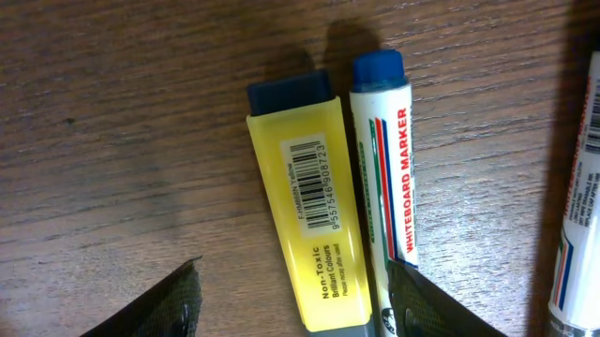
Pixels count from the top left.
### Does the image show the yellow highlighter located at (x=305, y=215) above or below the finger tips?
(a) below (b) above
b

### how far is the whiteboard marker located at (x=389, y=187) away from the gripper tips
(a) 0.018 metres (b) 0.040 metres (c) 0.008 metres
b

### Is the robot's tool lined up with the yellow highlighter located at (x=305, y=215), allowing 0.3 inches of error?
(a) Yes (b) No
b

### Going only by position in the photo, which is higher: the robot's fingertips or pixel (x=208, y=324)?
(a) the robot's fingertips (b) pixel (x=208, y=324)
a

